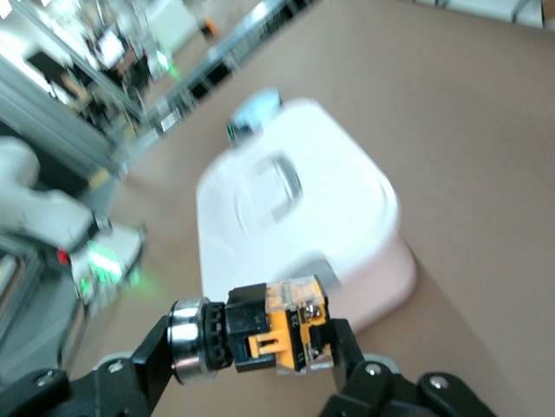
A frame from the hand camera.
> Estimate depth: the point at (261, 338). (Unit: meters) Answer in JSON.
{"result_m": 0.130}
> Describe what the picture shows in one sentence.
A black gripper holds an orange and black component with a silver ring in front of a rounded white appliance-like object on a brown surface, with a robot arm and a cluttered workspace blurred behind.
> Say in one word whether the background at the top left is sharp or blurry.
Blurry
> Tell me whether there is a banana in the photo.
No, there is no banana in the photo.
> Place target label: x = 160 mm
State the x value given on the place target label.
The x value on the place target label is 160 mm.
> Find the real distance, not the image one, between the point at (295, 209) and the point at (261, 338). (Unit: meters) Answer in JSON.
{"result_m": 0.249}
